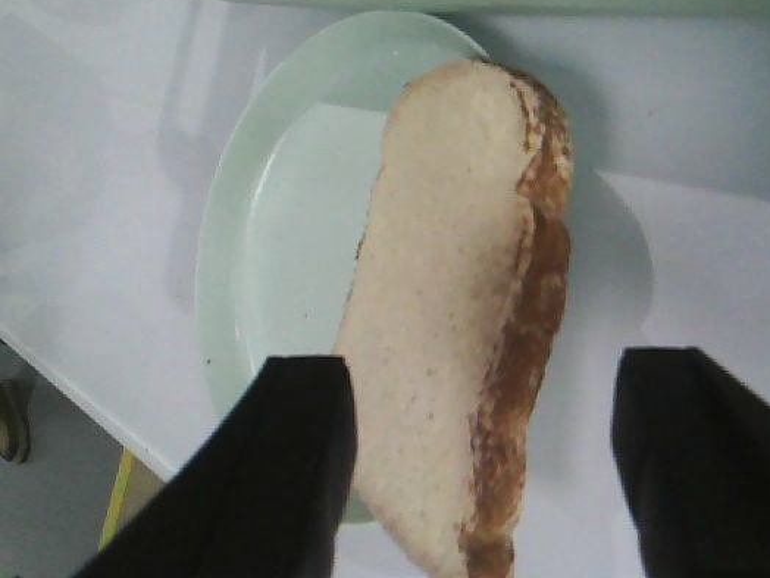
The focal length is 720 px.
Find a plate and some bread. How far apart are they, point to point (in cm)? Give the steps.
Plate: at (299, 166), depth ≈ 31.9 cm
Bread: at (451, 319), depth ≈ 19.9 cm
Offset across the image ≈ 8.5 cm
Depth offset = 31.9 - 19.9 = 12.0 cm
Total distance = √(offset across the image² + depth offset²) = √(8.5² + 12.0²) = 14.7 cm
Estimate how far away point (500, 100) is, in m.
0.198
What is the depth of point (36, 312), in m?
0.475
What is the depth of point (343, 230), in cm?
29.5
